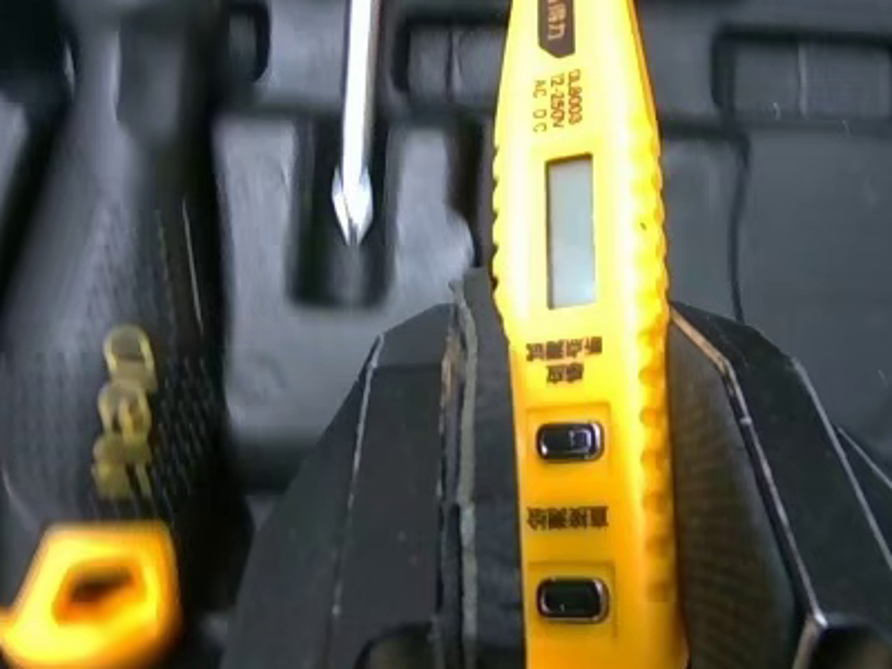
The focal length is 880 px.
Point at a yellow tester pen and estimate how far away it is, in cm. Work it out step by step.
Location: (567, 190)
Endpoints: (496, 235), (663, 227)
Apparent size = sqrt((663 - 496)**2 + (235 - 227)**2) = 167 px
True size ~ 1.8 cm
Distance = focal length * true size / apparent size = 880 * 1.8 / 167 = 9.5 cm
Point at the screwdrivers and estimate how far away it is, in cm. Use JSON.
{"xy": [92, 393], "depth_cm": 9.3}
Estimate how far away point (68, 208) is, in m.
0.096
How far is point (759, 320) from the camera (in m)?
0.108
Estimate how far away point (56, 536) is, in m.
0.090
